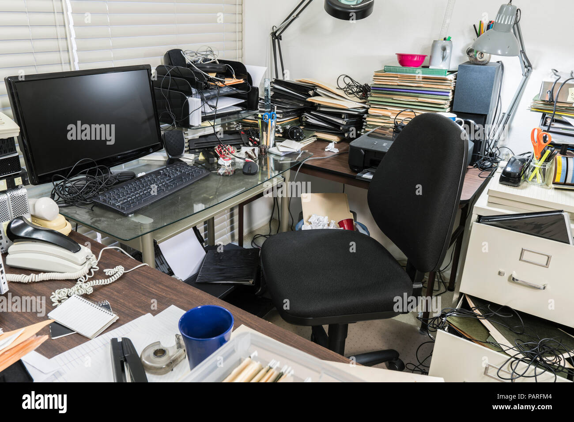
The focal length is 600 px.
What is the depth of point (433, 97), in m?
2.42
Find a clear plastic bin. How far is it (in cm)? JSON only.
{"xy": [264, 355], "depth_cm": 108.8}
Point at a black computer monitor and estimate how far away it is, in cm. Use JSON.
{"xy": [84, 118], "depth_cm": 186.2}
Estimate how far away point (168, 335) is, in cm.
132.0
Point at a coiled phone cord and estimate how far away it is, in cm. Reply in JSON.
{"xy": [77, 276], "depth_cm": 149.5}
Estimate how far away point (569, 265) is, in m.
1.78
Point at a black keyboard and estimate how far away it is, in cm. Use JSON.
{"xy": [149, 188], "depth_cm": 190.9}
